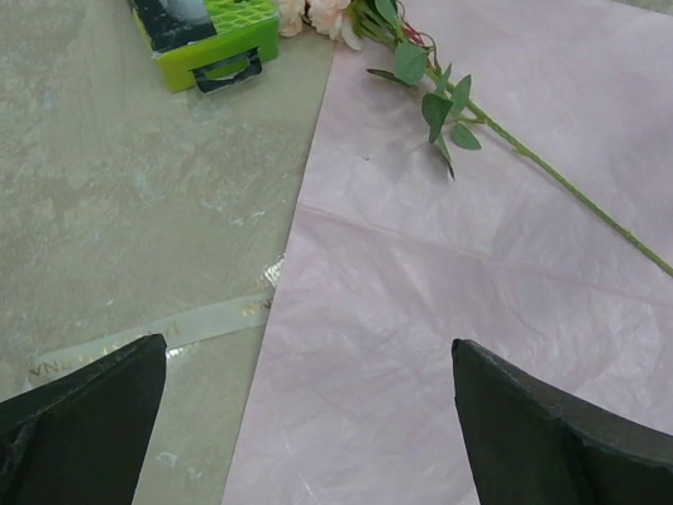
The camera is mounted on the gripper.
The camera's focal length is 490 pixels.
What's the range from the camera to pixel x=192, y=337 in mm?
Approx. 373 mm.
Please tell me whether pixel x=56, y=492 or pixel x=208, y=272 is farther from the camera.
Pixel x=208, y=272.
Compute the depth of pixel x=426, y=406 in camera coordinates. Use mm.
Approx. 388 mm.
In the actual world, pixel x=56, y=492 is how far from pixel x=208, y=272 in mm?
Approx. 302 mm.
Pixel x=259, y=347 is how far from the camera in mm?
Approx. 379 mm.
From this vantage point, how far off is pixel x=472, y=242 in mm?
Approx. 417 mm.
